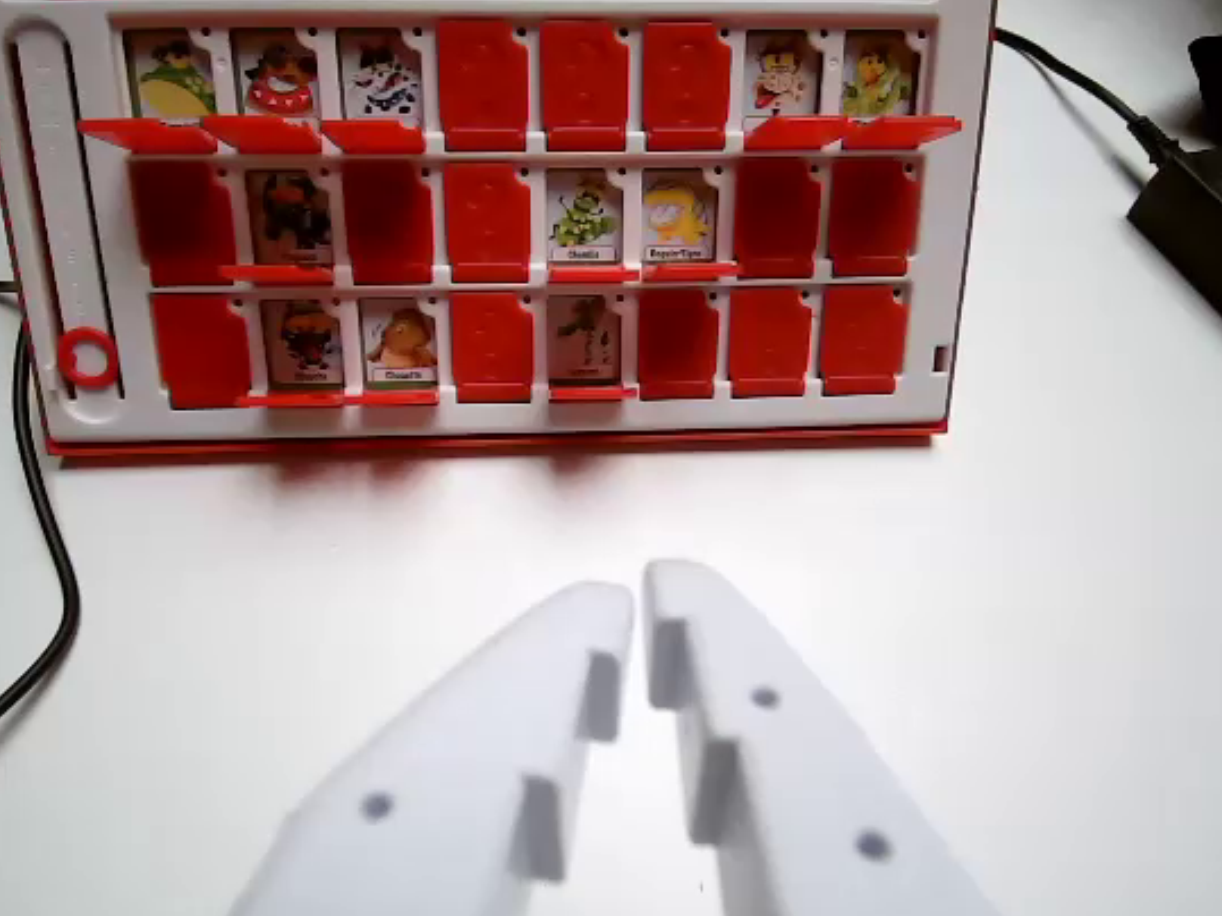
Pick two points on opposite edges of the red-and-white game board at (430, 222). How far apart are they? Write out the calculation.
Real size ≈ 30.6 cm
Endpoints: (12, 222), (969, 222)
Apparent size = 969 - 12 = 957 px
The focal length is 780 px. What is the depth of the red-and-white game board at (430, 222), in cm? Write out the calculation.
Distance from the camera = focal length × real size / apparent size = 780 × 30.6 / 957 = 24.9 cm
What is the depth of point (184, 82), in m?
0.241
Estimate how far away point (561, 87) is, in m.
0.243
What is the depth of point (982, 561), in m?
0.263
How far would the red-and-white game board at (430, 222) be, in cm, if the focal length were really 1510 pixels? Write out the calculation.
Distance from the camera = focal length × real size / apparent size = 1510 × 30.6 / 957 = 48.3 cm
